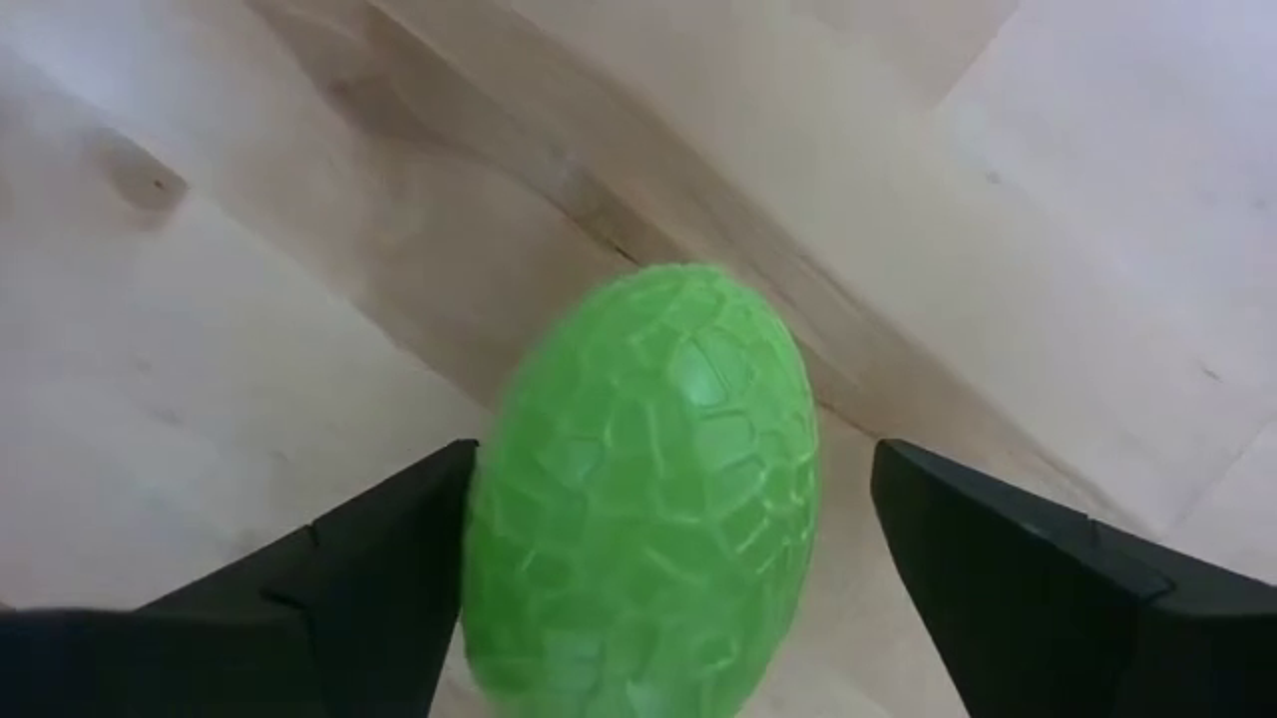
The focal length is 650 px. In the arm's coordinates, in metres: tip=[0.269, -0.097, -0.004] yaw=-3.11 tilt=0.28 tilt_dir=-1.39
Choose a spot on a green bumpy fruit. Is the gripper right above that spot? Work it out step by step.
Green bumpy fruit: pixel (641, 531)
Where the gripper would land: (700, 469)
Gap right in the picture: about -0.009 m
Gap up in the picture: about 0.000 m
Picture right, in the arm's axes = (cos(yaw), sin(yaw)) = (cos(-3.11), sin(-3.11)) = (-1.000, -0.032)
Picture up, in the arm's axes = (-sin(yaw), cos(yaw)) = (0.032, -1.000)
Move = gap right * picture right + gap up * picture up = -0.009 * (-1.000, -0.032) + 0.000 * (0.032, -1.000) = (0.009, 0.000) m
Goal = tip + move = (0.269, -0.097) + (0.009, 0.000) = (0.278, -0.097) m
Distance to move = sqrt(0.009^2 + 0.000^2) = 0.009 m
Lined up (within 0.02 m)? 0.009 < 0.02, so yes
